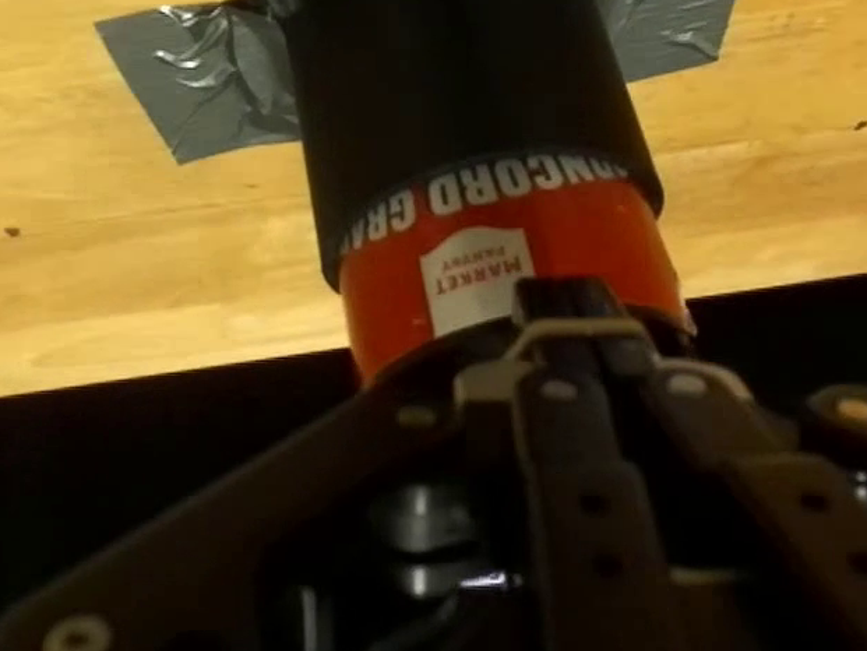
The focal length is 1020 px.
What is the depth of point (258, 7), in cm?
25.4
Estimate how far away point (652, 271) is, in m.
0.202
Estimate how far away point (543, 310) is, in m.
0.154
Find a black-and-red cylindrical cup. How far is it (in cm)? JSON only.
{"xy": [478, 104], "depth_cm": 20.9}
